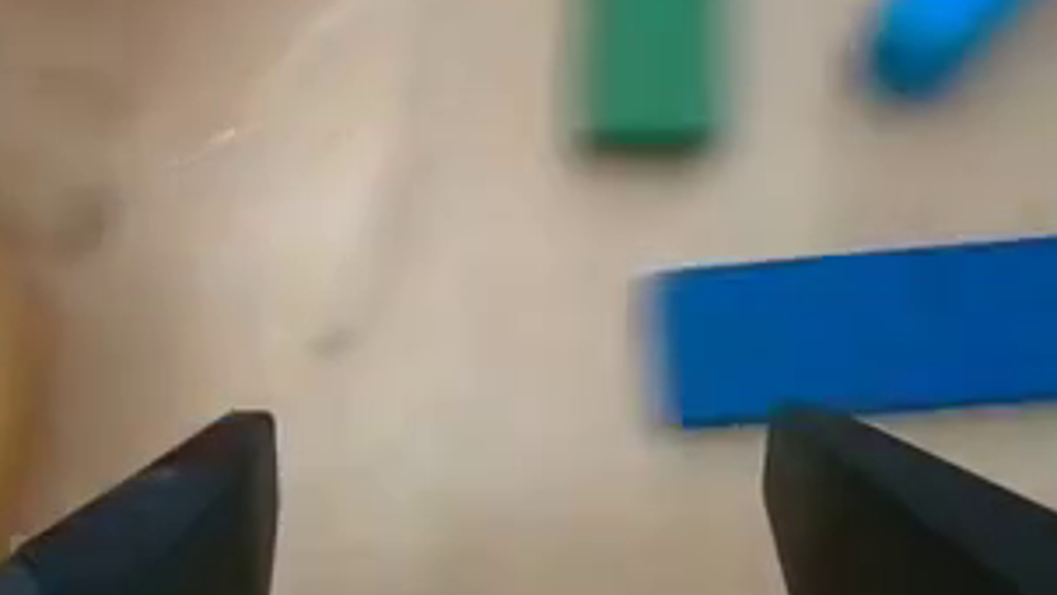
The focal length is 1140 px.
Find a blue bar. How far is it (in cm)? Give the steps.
Pixel: (890, 323)
Opposite edges: (888, 255), (901, 412)
Apparent span = sqrt((901 - 888)^2 + (412 - 255)^2) = 158 px
True span ≈ 2.4 cm
Distance from the camera = focal length * true span / apparent span = 1140 * 2.4 / 158 = 17.3 cm
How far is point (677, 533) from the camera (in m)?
0.183
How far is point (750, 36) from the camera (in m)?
0.200
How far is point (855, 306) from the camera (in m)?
0.174
